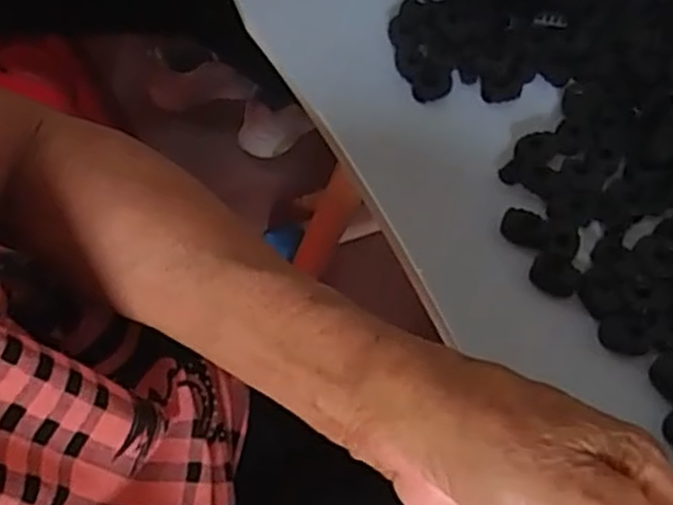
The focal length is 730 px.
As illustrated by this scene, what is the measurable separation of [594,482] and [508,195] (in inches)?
6.83

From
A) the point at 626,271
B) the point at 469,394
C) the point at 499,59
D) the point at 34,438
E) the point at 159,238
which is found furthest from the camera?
the point at 499,59

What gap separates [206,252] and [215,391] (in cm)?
12.0

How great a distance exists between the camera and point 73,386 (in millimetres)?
258

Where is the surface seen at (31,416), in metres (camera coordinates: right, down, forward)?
(-0.098, 0.052, 0.244)

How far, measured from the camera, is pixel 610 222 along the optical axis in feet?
1.136

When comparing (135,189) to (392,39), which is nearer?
(135,189)

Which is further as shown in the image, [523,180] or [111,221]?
[523,180]

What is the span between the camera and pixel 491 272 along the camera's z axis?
342 mm

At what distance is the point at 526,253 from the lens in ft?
1.115

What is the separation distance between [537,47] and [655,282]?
0.146 m

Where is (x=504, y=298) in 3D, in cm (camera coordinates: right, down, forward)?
(7.7, 2.1, 33.7)

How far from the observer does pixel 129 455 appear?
28.9cm

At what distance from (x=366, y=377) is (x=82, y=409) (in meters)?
0.102

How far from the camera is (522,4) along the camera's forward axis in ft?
1.327

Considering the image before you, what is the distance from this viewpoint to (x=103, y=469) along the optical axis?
11.04 inches

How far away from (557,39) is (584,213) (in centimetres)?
11.0

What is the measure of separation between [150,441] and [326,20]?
0.252 meters

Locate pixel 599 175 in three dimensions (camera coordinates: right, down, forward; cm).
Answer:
(13.0, -3.8, 35.4)

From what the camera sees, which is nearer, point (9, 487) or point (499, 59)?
point (9, 487)

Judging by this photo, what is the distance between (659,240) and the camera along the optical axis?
13.29 inches

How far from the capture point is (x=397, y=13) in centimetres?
41.5

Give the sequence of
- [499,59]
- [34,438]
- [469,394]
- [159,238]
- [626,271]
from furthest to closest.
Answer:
[499,59] → [626,271] → [159,238] → [34,438] → [469,394]
